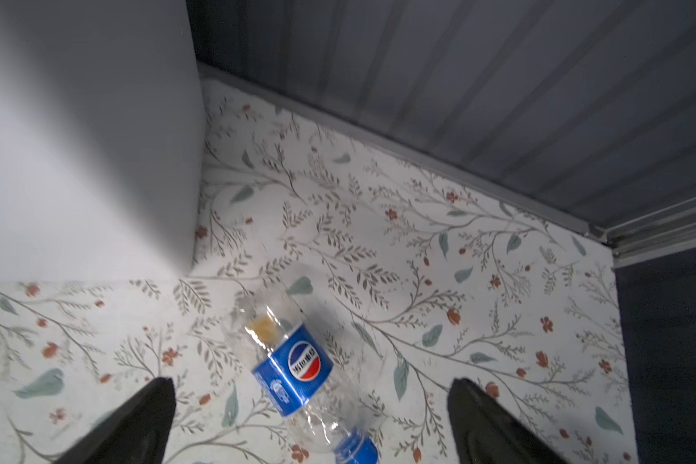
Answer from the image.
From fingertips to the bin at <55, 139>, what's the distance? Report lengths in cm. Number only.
11.7
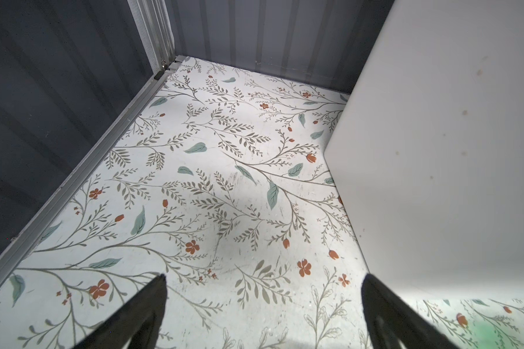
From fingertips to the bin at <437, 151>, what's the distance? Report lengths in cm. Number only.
14.4
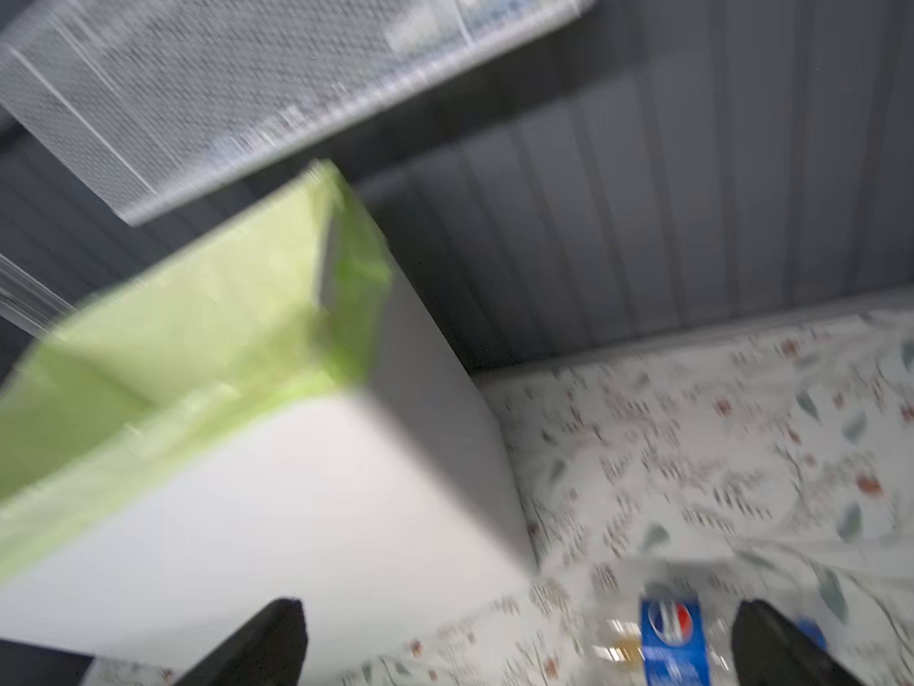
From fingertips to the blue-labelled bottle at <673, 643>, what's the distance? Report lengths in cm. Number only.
25.0
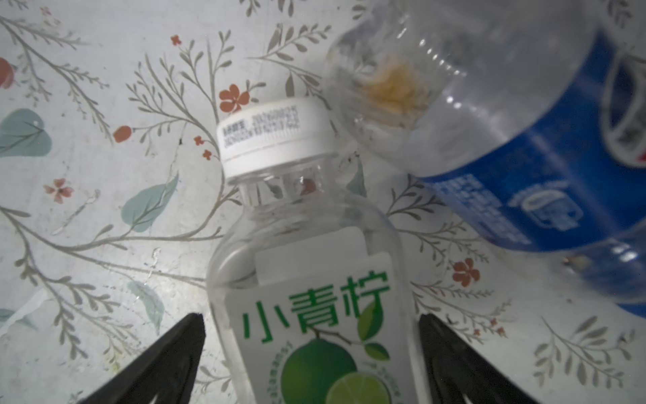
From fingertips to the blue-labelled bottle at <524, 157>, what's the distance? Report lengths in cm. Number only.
8.9
